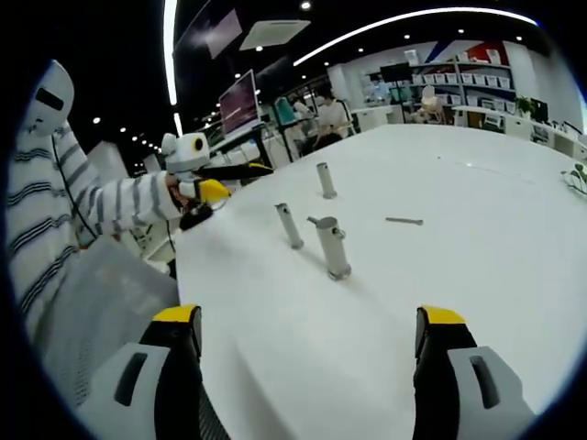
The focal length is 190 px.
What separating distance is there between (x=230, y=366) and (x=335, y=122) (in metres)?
2.32

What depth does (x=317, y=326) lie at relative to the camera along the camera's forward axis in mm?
154

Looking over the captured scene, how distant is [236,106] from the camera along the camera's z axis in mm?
722

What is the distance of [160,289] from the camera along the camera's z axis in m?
0.24

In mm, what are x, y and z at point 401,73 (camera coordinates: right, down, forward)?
(1859, -2829, 2480)

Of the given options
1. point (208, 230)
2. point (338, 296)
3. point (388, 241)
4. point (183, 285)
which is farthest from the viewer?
point (208, 230)

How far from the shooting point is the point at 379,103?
3.88 metres

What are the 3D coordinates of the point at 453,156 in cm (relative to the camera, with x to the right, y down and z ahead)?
(38.4, -17.2, 36.2)

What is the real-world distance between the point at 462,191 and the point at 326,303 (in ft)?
0.94

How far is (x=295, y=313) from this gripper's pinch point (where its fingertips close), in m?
0.06

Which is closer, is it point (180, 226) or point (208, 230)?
point (208, 230)

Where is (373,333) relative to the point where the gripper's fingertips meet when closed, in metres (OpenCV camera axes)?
(0.053, 0.026, 0.006)

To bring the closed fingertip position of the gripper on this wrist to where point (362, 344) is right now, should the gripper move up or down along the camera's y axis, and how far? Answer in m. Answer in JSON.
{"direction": "down", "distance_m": 0.033}

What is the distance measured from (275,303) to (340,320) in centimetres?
7.1

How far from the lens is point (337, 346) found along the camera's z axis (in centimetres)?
13.2

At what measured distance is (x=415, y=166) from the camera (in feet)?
1.21

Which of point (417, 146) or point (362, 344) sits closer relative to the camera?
point (362, 344)

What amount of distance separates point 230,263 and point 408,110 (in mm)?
5058

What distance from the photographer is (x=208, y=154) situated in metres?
0.31

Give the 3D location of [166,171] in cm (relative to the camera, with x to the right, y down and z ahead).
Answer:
(-24.4, -9.4, 27.8)

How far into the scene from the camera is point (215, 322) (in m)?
0.18

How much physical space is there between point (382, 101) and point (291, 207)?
4938 millimetres

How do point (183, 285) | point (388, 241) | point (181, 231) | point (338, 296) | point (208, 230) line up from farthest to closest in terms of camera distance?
point (181, 231) > point (208, 230) > point (183, 285) > point (388, 241) > point (338, 296)

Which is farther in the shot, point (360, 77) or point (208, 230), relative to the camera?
point (360, 77)

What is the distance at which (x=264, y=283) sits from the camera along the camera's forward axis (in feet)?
0.72

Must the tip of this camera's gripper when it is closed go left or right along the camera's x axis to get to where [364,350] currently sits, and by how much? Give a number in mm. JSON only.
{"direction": "right", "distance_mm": 44}

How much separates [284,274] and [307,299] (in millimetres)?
50
